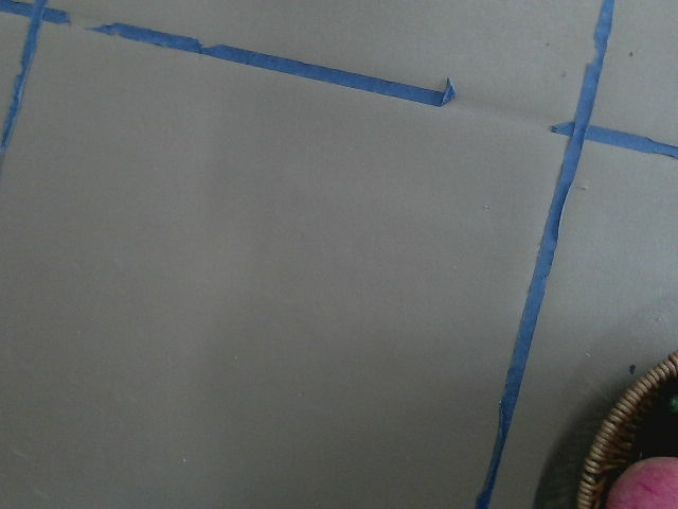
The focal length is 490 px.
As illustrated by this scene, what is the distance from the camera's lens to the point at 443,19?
13.31 inches

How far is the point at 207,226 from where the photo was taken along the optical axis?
1.145ft

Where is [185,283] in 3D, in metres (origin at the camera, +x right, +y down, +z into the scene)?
(-0.110, 0.022, 0.350)

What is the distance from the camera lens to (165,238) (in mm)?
351

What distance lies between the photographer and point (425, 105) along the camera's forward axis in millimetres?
338

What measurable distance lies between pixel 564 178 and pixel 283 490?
288mm

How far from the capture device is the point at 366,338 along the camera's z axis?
339mm

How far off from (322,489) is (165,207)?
22.7 cm

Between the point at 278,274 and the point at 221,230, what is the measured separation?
5.1 cm

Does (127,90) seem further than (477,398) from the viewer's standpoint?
Yes

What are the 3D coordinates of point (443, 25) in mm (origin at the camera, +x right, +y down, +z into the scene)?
(71, -157, 338)

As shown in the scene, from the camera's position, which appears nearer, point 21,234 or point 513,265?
point 513,265

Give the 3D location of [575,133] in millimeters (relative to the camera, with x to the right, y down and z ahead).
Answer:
(159, -81, 330)

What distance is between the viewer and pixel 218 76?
13.77 inches

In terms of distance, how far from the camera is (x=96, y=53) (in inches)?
14.07

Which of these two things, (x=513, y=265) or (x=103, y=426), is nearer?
(x=513, y=265)

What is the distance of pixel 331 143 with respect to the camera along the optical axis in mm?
343

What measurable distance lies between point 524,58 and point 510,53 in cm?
1.1

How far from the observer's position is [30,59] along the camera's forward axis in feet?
1.186

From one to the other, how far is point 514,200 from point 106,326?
301 millimetres

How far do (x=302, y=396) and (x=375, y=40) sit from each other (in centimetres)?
25.3
